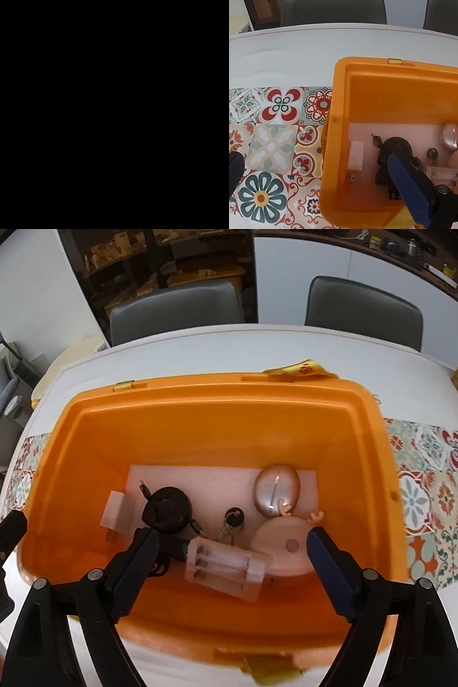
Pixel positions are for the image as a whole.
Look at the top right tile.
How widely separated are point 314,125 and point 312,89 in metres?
0.095

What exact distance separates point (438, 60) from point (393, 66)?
341 mm

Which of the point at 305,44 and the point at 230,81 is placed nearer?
the point at 230,81

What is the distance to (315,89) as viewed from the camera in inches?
15.17

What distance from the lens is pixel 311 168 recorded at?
28.8cm

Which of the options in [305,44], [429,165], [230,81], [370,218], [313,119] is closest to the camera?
[370,218]

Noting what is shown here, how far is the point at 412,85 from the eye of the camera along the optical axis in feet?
0.775

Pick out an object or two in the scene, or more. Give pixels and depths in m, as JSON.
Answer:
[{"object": "runner", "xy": [238, 137], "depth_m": 0.312}]

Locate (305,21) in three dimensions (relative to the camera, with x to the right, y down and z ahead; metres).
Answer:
(-0.128, -0.333, 0.551)

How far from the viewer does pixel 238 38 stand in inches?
20.85

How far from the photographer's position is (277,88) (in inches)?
15.16

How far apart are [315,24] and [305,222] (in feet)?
1.885

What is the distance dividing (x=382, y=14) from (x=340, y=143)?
555mm

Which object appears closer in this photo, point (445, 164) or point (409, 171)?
point (409, 171)

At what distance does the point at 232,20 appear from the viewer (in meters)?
1.164

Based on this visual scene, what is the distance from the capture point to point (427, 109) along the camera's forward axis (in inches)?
10.98

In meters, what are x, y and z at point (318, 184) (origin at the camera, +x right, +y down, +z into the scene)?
(-0.038, 0.116, 0.273)

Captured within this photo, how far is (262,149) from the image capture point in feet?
0.989
